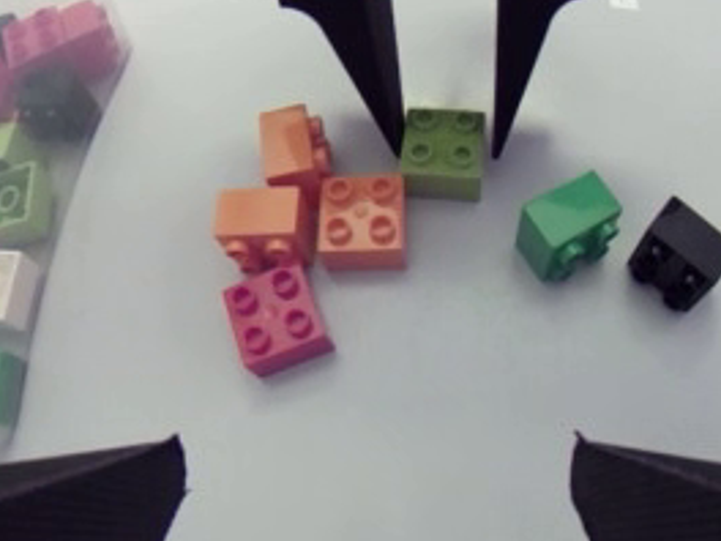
The orange brick seen at 361,230 measures 3 cm across.
The estimated depth of the orange brick seen at 361,230 from the camera is 23 cm.
In camera coordinates, the green brick seen at 569,228 has a depth of 20 cm.
Between the orange brick seen at 361,230 and the green brick seen at 569,228, the distance is 7 cm.
